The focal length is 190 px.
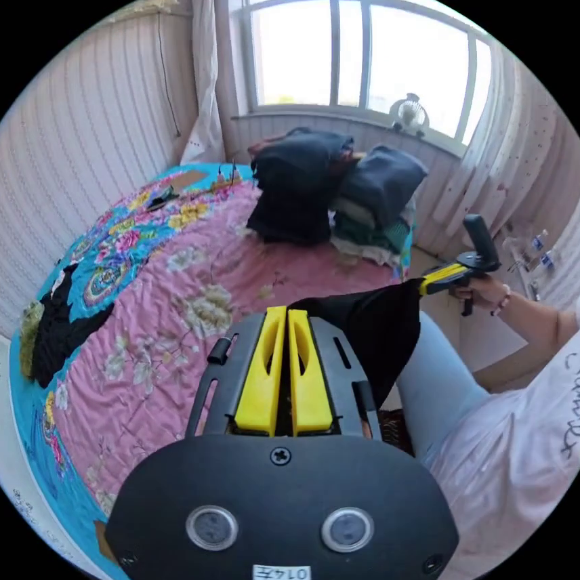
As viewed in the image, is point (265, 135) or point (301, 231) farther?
point (265, 135)

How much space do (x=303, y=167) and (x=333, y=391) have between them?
54.6 centimetres

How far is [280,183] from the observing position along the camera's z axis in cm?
53.2

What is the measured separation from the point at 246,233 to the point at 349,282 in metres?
0.46

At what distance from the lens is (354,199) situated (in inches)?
23.43

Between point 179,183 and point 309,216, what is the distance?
4.050 feet

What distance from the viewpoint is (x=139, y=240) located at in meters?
0.83

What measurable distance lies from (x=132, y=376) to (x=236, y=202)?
923 millimetres

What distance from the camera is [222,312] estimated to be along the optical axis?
1.863ft

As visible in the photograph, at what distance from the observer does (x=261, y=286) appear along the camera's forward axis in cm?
61.4

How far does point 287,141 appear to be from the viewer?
492mm

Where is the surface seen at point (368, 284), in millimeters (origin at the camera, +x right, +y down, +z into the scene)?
(266, -20, 618)

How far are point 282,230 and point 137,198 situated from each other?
4.745ft

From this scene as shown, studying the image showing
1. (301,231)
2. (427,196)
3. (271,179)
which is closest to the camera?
(271,179)

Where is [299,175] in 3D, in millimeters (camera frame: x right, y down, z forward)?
(28, -320, 480)

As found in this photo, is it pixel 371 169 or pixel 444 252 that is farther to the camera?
pixel 444 252

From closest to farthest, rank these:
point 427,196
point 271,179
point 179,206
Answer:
1. point 271,179
2. point 179,206
3. point 427,196

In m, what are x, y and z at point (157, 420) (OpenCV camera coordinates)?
(-0.363, 0.346, 0.362)

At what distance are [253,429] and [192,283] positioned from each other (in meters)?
0.67

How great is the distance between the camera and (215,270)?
65.8 cm

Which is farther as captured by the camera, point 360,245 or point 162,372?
point 360,245

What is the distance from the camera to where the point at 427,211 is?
1.35 metres

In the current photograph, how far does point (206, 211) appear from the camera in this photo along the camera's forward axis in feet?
3.04
